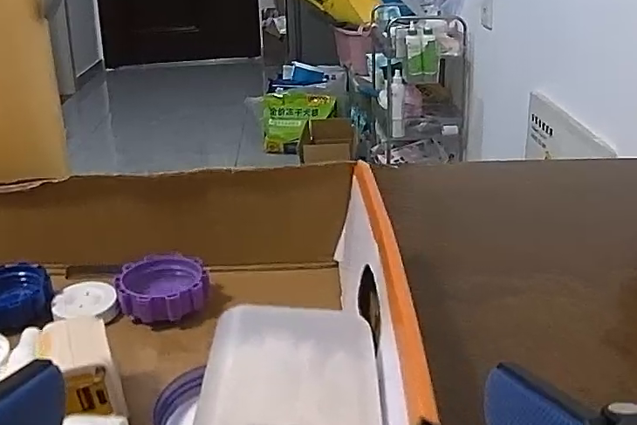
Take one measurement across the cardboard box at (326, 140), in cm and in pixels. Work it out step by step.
Real size ≈ 18.5 cm
Edges: (300, 143), (355, 138)
Apparent size = √((355 − 300)² + (143 − 138)²) = 55 px
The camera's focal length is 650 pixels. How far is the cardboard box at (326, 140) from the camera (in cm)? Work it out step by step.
Depth = focal length × real size / apparent size = 650 × 18.5 / 55 = 218.6 cm
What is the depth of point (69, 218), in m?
0.397
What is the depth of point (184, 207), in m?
0.392
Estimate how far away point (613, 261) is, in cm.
39.6
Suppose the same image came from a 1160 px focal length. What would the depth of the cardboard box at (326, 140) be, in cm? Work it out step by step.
Depth = focal length × real size / apparent size = 1160 × 18.5 / 55 = 390.2 cm
